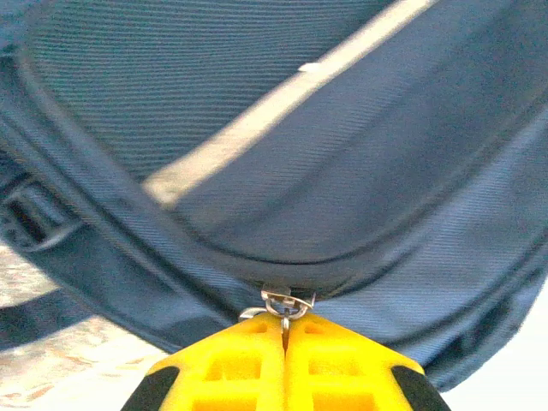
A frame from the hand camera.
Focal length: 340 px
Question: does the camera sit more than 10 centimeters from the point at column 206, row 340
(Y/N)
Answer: N

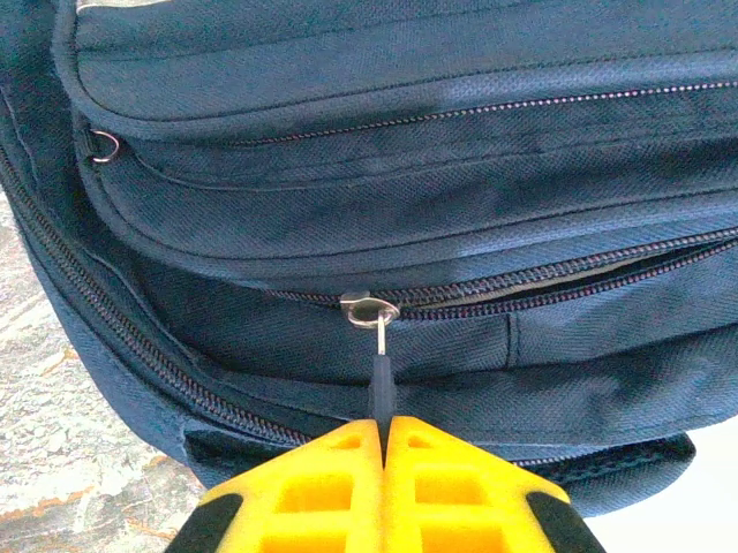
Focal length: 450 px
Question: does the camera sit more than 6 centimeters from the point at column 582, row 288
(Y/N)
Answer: Y

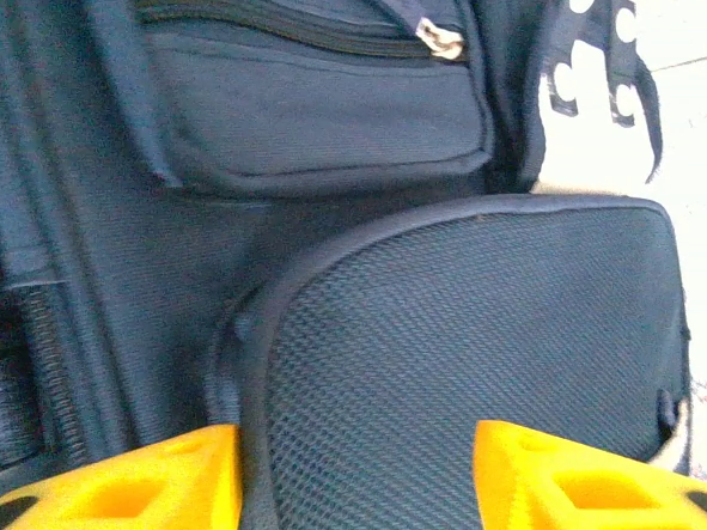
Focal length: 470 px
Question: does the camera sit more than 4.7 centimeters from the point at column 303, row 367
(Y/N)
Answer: Y

